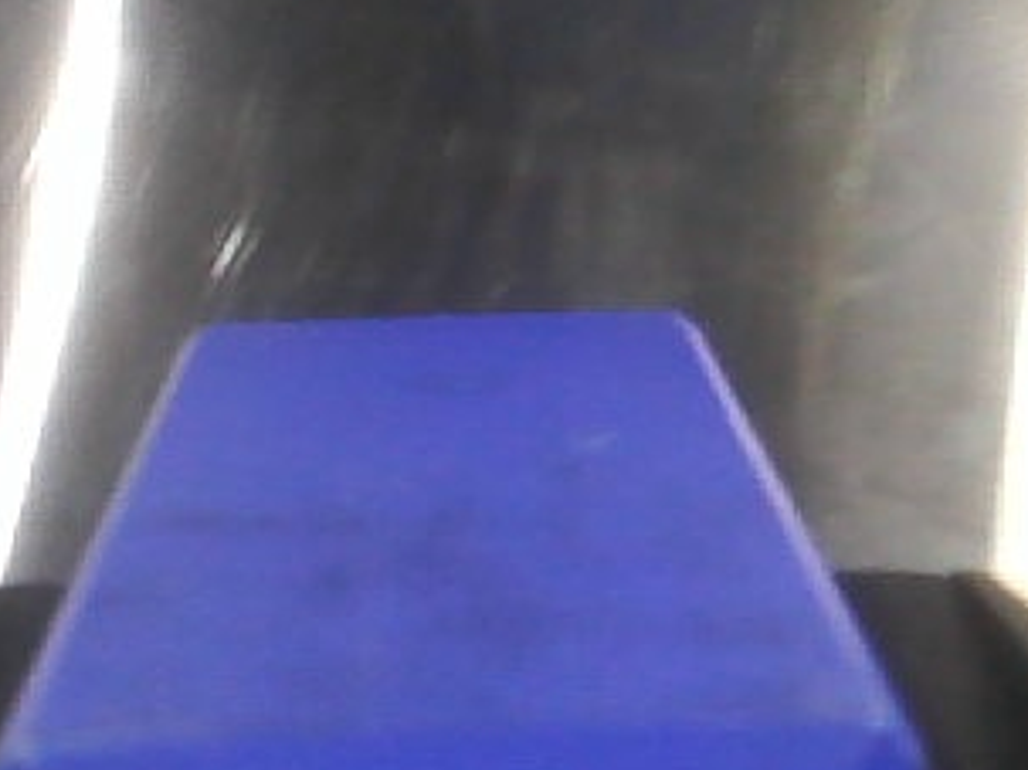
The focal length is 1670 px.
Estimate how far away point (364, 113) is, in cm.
27.1
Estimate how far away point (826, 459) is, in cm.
25.3
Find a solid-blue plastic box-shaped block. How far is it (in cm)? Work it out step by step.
Position in the image: (459, 758)
Endpoints: (18, 710), (897, 710)
Span in the image = 897 - 18 = 879 px
True span ≈ 3.8 cm
Depth = focal length × true span / span in the image = 1670 × 3.8 / 879 = 7.2 cm
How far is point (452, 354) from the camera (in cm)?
11.1
